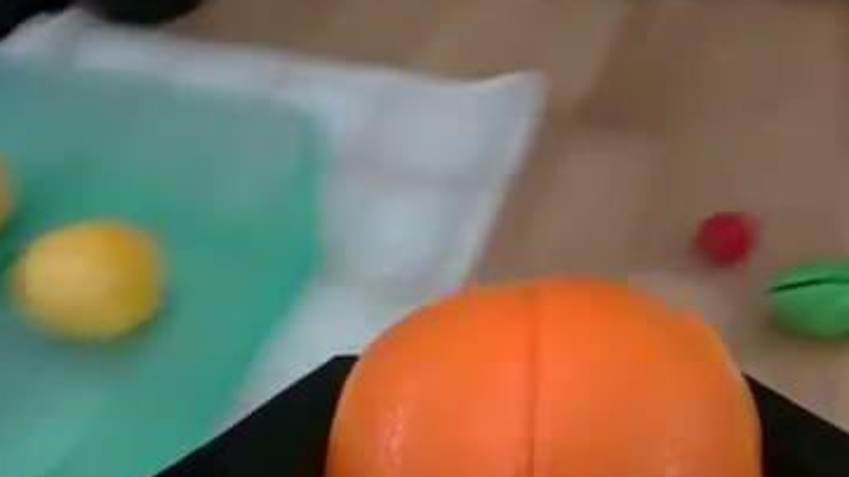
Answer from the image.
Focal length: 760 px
If you stood in front of the camera looking at it, would the yellow lemon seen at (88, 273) be on your right? Answer: Yes.
Could the gripper sweep through the whole right half of the photo and hit the yellow lemon? Answer: No.
